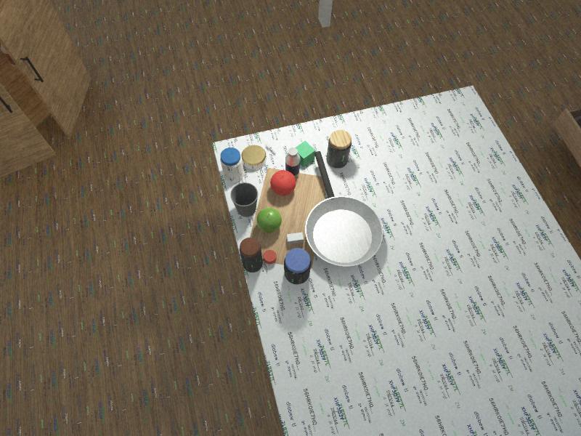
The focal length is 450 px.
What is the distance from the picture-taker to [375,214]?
55.36 inches

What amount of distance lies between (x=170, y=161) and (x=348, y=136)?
1184 millimetres

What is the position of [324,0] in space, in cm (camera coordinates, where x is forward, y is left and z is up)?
(260.4, -19.7, 126.9)

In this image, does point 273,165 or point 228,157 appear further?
point 273,165

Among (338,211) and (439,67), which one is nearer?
(338,211)

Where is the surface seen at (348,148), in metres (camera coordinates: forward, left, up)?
(1.447, -0.190, 0.225)

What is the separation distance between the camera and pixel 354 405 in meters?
1.19

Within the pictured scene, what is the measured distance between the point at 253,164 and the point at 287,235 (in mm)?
281

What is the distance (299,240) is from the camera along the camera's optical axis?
1.39 m

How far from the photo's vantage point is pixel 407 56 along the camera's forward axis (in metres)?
2.66

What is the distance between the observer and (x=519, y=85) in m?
2.56

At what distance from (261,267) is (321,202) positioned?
282 millimetres

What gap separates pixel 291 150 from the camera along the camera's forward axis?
4.655 feet

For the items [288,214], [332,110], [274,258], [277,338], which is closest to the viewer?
[277,338]

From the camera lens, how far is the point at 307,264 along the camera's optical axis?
1258 mm

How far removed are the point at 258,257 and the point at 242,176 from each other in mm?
350

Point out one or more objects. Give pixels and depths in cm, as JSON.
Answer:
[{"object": "pan", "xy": [342, 227], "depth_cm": 142.9}, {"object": "cylinder", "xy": [269, 256], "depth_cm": 136.2}, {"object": "block", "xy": [295, 238], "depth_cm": 138.7}, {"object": "cube", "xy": [306, 153], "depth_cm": 149.8}]

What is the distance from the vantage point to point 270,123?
242.6cm
